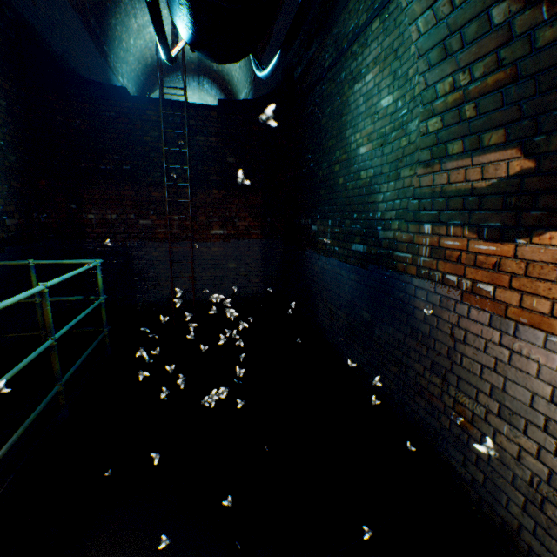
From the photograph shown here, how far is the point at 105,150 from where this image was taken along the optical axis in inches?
208

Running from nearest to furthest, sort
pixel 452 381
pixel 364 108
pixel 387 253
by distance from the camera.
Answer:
pixel 452 381
pixel 387 253
pixel 364 108

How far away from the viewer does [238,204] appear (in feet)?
20.0

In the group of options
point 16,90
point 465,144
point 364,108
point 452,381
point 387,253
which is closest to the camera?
point 465,144

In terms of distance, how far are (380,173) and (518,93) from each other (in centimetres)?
150

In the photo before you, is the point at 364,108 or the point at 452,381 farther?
the point at 364,108

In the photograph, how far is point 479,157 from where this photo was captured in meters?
1.73

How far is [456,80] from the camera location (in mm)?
1678

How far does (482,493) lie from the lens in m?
1.92

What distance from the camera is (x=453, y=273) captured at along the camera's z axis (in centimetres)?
205

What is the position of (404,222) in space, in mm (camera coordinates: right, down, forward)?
(1130, -504, 2502)

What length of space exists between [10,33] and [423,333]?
7025mm

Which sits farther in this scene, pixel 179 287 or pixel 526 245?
pixel 179 287

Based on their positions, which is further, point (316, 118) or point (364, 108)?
point (316, 118)

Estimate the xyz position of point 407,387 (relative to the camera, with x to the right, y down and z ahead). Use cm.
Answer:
(122, 103, 262)

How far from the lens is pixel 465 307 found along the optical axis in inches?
78.1

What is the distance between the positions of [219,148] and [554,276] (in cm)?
574

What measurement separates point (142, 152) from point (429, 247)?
18.0 feet

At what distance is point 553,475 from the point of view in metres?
1.51

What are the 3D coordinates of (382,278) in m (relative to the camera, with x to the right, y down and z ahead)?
(1.10, 0.00, 2.94)

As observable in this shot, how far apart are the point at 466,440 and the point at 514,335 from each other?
91 cm

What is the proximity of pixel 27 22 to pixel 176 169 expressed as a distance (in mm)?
3161

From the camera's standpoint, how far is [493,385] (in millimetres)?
1813
